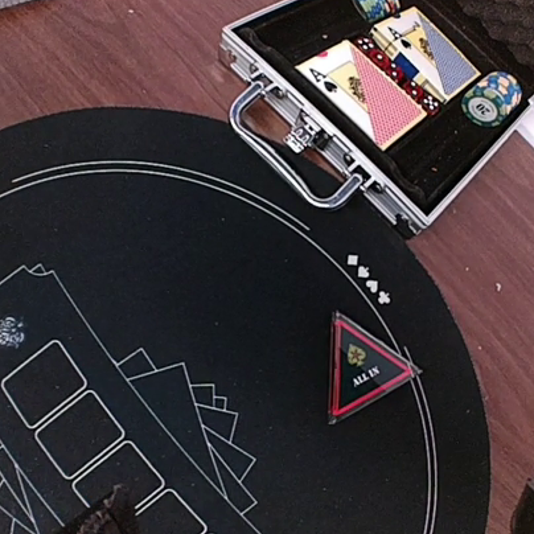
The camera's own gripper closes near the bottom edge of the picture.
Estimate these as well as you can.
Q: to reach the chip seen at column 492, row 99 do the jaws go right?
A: yes
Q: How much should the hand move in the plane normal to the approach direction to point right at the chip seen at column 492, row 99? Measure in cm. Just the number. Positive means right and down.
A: [14.2, -9.1]
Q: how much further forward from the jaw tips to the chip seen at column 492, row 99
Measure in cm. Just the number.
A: 31.8
